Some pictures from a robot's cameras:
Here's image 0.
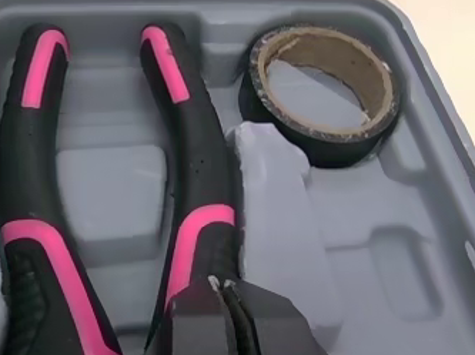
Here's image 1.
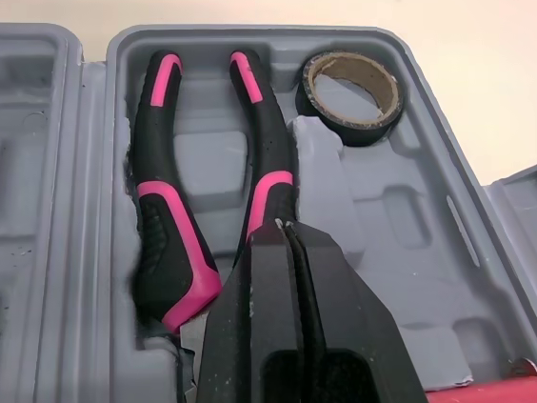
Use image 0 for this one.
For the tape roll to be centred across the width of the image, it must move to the left.
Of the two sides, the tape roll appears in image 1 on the right.
